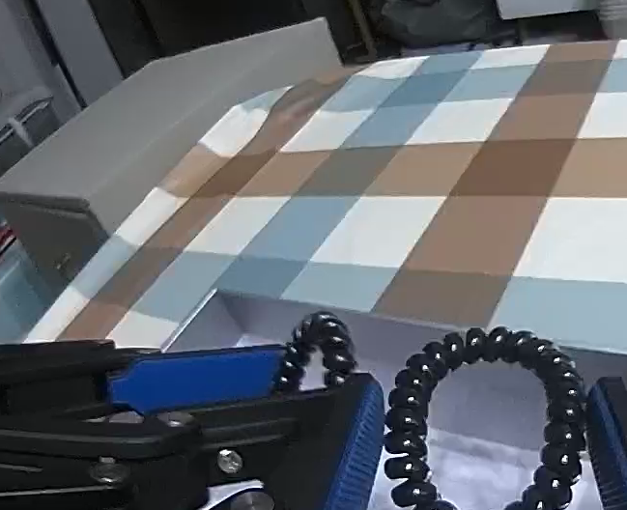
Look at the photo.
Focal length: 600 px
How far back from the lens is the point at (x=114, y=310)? The point at (x=114, y=310) sits about 16.1 inches away.
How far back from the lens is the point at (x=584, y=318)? The point at (x=584, y=318) sits about 8.9 inches away.
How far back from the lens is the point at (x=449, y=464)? The point at (x=449, y=464) sits about 7.9 inches away.
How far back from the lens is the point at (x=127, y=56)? The point at (x=127, y=56) sits about 108.4 inches away.
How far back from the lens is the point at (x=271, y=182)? The point at (x=271, y=182) sits about 18.1 inches away.
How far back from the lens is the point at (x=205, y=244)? The point at (x=205, y=244) sits about 16.7 inches away.
